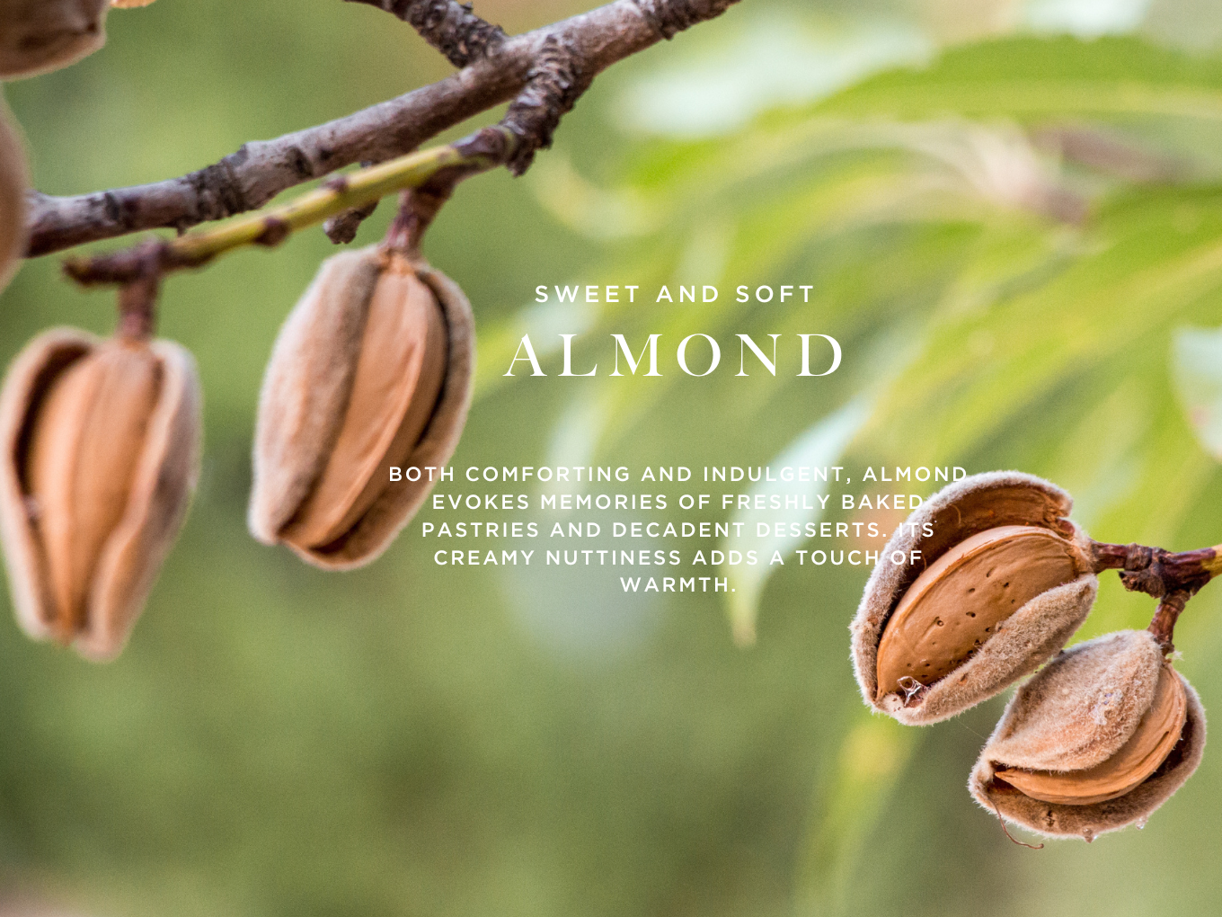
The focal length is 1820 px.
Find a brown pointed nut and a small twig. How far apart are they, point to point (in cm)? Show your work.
Brown pointed nut: pixel (358, 406), depth ≈ 21.5 cm
Small twig: pixel (299, 208), depth ≈ 18.3 cm
Offset across the image ≈ 2.0 cm
Depth offset = 21.5 − 18.3 = 3.2 cm
Distance = √(offset across the image² + depth offset²) = √(2.0² + 3.2²) = 3.8 cm
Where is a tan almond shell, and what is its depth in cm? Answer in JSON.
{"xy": [326, 398], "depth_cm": 21.3}
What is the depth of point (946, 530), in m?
0.215
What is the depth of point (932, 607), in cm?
21.1
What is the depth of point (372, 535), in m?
0.217
